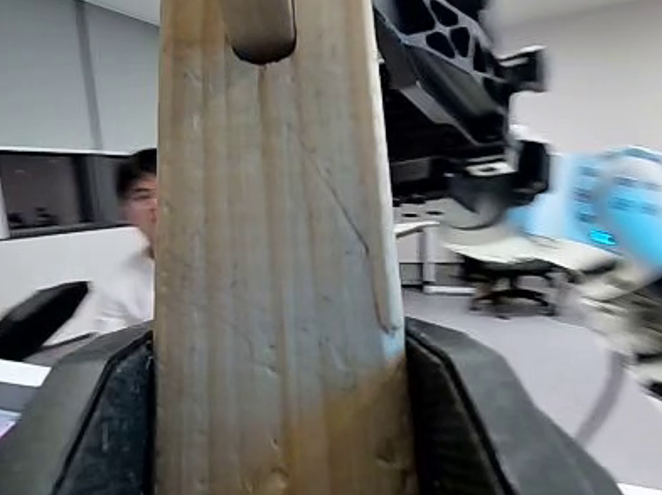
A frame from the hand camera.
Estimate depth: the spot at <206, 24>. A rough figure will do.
10 centimetres.
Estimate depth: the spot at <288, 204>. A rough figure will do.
9 centimetres.
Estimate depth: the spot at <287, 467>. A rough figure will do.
7 centimetres.
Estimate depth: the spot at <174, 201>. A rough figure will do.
9 centimetres.
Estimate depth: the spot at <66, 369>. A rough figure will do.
7 centimetres.
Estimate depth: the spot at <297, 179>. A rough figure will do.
9 centimetres.
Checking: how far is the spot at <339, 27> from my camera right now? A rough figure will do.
10 centimetres.
